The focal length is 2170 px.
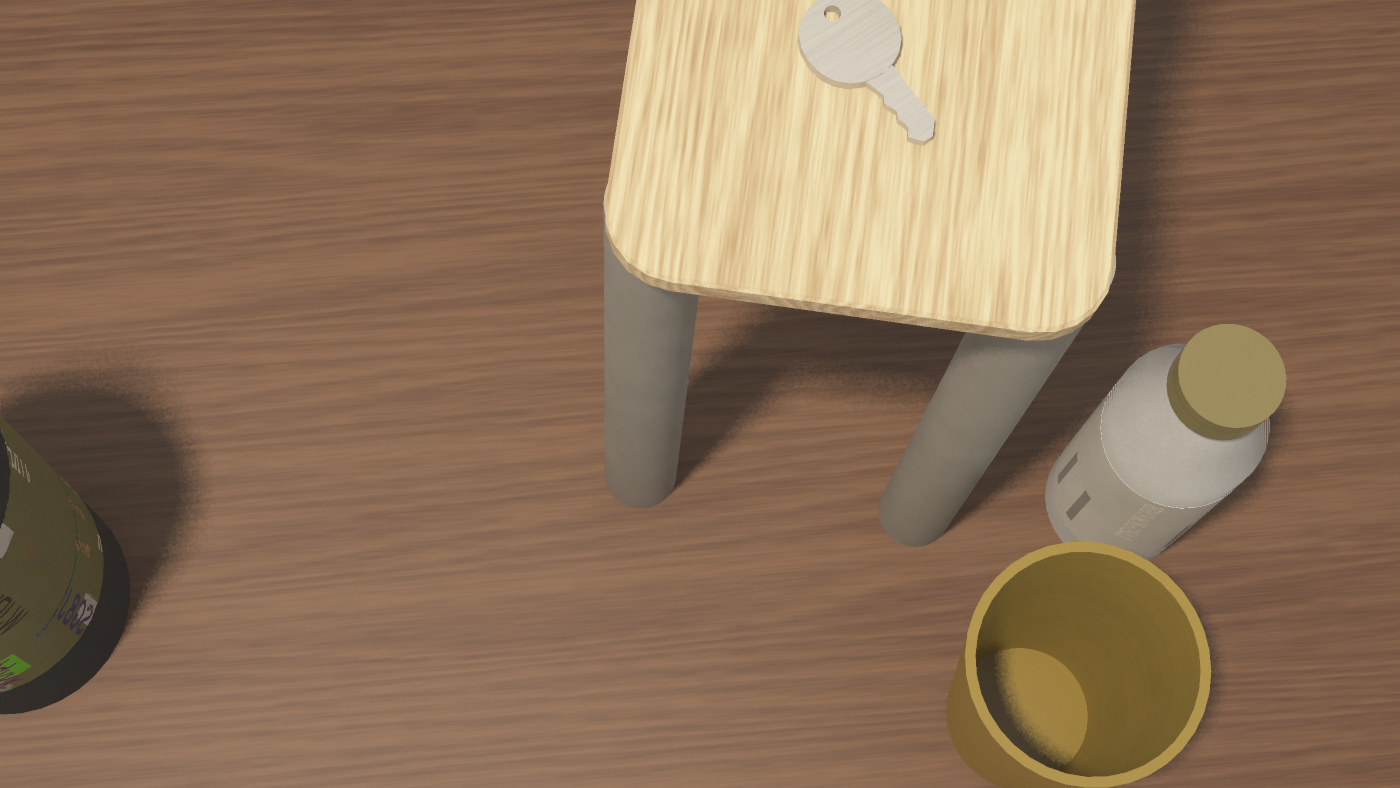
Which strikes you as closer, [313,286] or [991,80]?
[991,80]

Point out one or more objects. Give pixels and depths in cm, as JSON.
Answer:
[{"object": "bottle", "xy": [1168, 441], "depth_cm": 61.8}]

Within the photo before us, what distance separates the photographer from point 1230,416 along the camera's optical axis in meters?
0.594

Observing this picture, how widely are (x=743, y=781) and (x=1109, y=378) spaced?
188mm

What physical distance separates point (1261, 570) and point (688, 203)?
324mm

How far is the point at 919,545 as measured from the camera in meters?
0.727

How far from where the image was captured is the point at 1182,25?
0.788m

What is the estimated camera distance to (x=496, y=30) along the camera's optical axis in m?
0.776

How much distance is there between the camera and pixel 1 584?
0.584 metres

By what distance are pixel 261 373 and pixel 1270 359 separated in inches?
13.22

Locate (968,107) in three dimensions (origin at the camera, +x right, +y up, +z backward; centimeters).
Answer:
(6.2, 6.6, -50.1)

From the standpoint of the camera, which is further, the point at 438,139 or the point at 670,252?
the point at 438,139

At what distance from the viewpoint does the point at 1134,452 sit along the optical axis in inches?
24.84

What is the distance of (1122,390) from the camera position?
25.08 inches

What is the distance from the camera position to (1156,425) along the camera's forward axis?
619 mm

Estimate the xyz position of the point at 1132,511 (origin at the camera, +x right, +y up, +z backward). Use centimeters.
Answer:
(13.2, -3.6, -66.3)

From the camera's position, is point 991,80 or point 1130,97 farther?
point 1130,97

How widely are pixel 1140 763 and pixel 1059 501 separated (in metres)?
0.123
